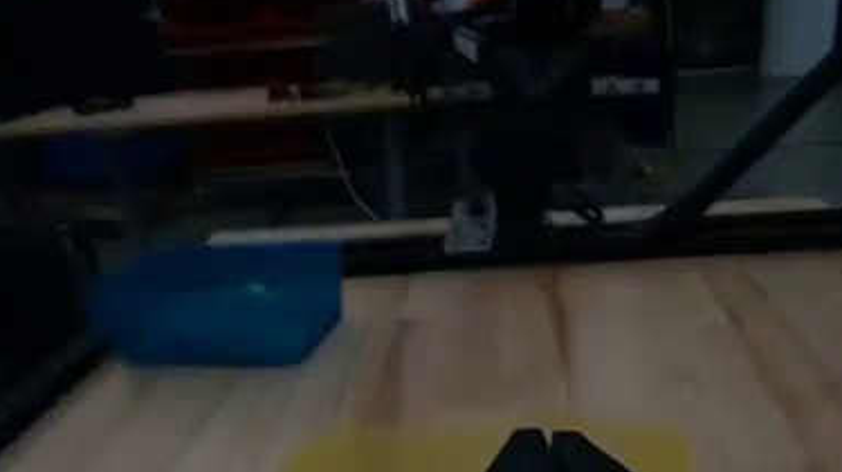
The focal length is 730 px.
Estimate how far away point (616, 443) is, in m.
0.445
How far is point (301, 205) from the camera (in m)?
3.827
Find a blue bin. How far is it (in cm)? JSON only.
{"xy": [169, 311], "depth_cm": 57.4}
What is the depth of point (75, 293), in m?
2.260
